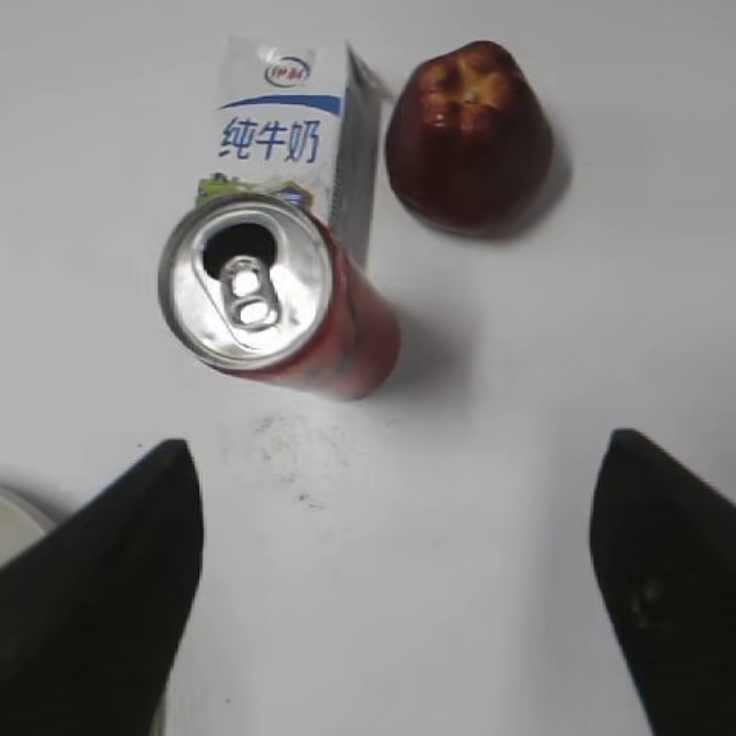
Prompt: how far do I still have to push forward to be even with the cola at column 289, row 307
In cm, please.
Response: 10.3 cm

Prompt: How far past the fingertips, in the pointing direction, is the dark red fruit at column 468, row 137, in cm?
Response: 19.1 cm

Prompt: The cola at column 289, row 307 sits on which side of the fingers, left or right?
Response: Left

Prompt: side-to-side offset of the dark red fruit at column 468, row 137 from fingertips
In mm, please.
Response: Right 30 mm

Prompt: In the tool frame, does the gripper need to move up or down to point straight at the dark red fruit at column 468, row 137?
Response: Up

